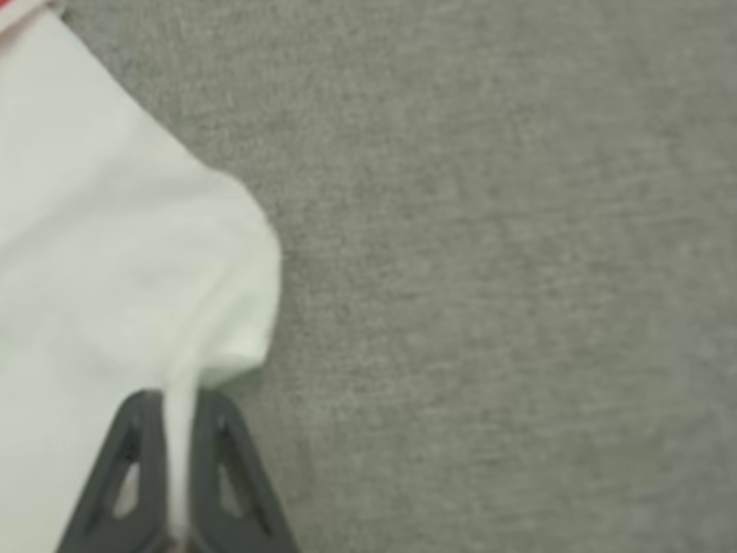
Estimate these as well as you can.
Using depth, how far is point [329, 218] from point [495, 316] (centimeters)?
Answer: 2.9 cm.
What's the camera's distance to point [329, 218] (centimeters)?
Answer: 12.7 cm.
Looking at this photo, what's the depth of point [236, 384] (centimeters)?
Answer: 11.2 cm.
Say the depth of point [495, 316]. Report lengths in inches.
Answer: 4.8 in.
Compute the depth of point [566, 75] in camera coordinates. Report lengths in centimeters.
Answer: 14.5 cm.
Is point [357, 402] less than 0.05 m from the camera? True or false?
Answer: False.
